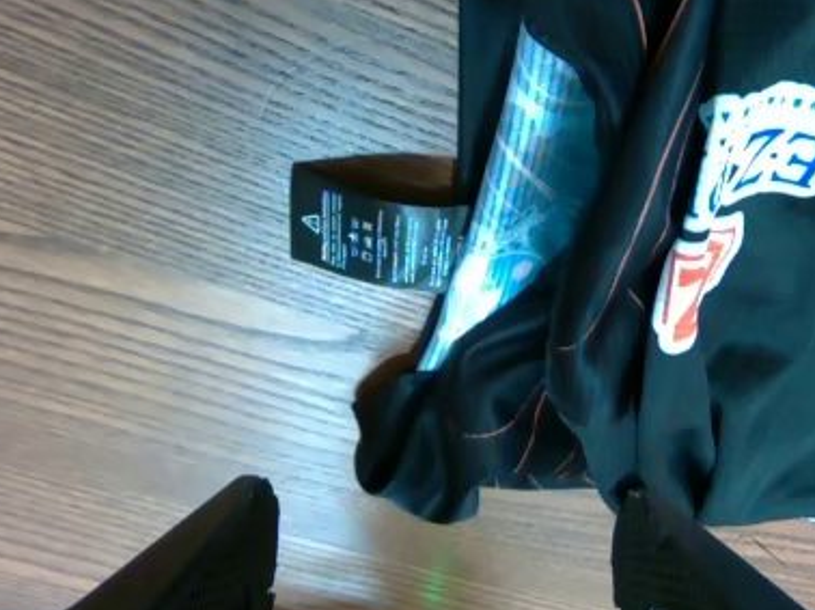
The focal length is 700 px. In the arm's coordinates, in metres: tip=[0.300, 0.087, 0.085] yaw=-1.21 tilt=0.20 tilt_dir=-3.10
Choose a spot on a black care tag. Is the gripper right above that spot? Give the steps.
Black care tag: at (384, 242)
Where the gripper would land: (473, 188)
Error right in the picture ≈ -0.022 m
Error up in the picture ≈ -0.018 m
Picture right, in the arm's axes = (cos(yaw), sin(yaw)) = (cos(-1.21), sin(-1.21)) = (0.353, -0.936)
Picture up, in the arm's axes = (-sin(yaw), cos(yaw)) = (0.936, 0.353)
Move = error right × picture right + error up × picture up = -0.022 × (0.353, -0.936) + (-0.018) × (0.936, 0.353) = (-0.025, 0.014) m
Target = tip + move = (0.300, 0.087) + (-0.025, 0.014) = (0.275, 0.101) m
Distance to move = √((-0.025)² + 0.014²) = 0.029 m
Lined up (within 0.02 m)? 0.029 ≥ 0.02, so no
